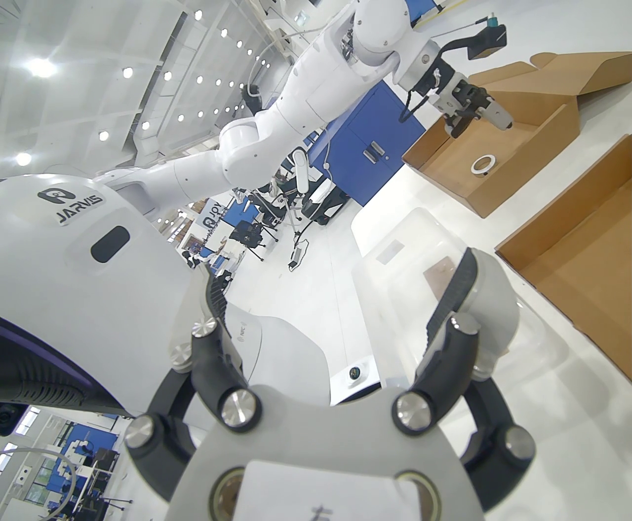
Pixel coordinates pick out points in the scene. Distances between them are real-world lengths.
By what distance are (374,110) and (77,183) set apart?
148.8 centimetres

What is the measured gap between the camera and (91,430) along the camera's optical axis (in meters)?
2.601

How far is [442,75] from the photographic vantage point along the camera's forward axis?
0.344m

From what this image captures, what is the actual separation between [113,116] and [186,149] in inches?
73.56

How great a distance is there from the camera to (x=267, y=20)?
16.830 ft

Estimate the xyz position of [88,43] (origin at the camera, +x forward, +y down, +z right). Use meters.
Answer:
(2.727, -2.756, -3.167)

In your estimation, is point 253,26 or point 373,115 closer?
point 373,115

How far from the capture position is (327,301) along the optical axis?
191.7 cm

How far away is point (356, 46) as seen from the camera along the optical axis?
0.344 m

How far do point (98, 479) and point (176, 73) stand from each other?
6.592 meters

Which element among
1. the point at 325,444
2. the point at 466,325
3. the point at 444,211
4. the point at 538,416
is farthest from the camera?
the point at 444,211

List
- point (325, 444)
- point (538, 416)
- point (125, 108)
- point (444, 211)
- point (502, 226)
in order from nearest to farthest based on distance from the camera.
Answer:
point (325, 444) → point (538, 416) → point (502, 226) → point (444, 211) → point (125, 108)

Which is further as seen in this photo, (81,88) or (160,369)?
(81,88)

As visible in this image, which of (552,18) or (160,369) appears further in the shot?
(552,18)

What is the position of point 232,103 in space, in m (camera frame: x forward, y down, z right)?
(5.964, -3.758, -2.312)

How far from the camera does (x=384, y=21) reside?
30.7cm

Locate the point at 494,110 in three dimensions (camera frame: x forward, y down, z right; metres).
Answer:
(0.355, -0.213, 0.266)

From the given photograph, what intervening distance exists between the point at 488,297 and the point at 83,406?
44.3 cm

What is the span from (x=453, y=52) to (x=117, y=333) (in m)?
3.964

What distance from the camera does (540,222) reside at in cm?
29.6

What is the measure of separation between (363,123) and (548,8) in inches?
83.70

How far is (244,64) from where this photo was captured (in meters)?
5.651

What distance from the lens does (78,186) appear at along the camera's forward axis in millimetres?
278
